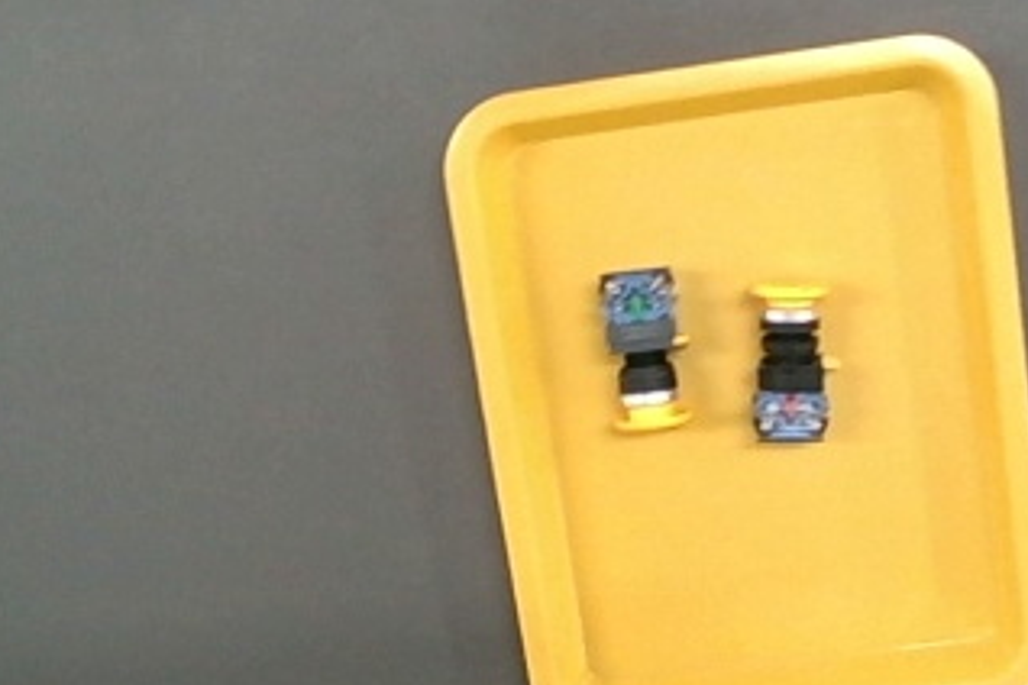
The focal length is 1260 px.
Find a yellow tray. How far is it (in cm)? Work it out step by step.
Location: (722, 583)
Edges: (490, 432), (1022, 361)
Size in pixels = √((1022 − 490)² + (432 − 361)²) = 537 px
Real size ≈ 26.2 cm
Depth = focal length × real size ÷ size in pixels = 1260 × 26.2 ÷ 537 = 61.5 cm
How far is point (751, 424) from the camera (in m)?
0.64
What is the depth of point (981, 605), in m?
0.64
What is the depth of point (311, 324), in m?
0.65
